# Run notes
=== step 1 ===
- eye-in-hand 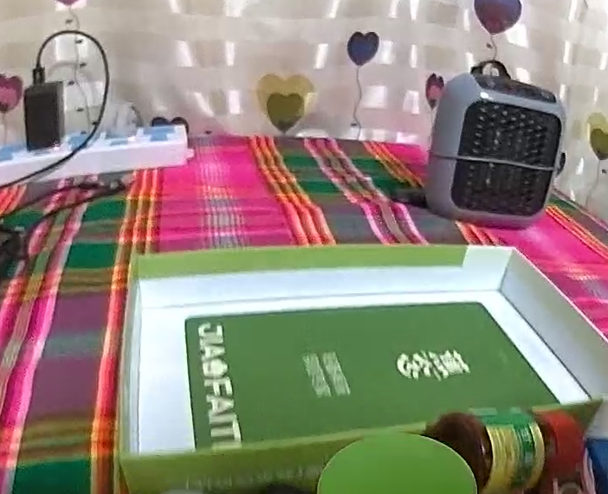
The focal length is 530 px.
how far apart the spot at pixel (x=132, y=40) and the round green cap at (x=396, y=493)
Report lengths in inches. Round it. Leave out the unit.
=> 23
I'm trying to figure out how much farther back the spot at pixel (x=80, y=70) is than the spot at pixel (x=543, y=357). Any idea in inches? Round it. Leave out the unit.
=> 11
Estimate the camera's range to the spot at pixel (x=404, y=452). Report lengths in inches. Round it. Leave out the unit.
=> 4
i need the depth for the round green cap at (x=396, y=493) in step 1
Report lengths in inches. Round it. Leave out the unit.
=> 4
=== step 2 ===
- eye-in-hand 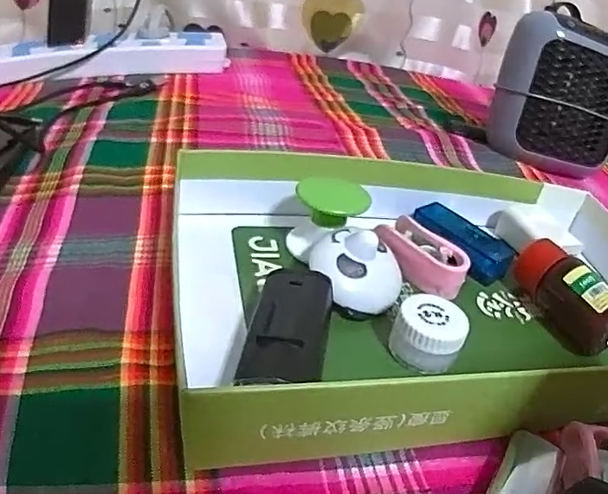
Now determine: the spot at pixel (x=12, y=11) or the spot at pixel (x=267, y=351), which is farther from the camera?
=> spot at pixel (x=12, y=11)
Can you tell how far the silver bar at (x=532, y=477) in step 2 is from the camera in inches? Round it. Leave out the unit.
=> 6
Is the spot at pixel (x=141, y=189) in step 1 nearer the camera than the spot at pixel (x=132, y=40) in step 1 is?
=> yes
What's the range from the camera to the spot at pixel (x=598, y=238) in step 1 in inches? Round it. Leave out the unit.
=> 19
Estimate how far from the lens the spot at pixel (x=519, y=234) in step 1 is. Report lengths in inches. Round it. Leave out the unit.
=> 18
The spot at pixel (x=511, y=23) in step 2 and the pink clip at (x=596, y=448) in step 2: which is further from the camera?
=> spot at pixel (x=511, y=23) in step 2
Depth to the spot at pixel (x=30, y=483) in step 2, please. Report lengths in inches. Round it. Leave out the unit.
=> 5
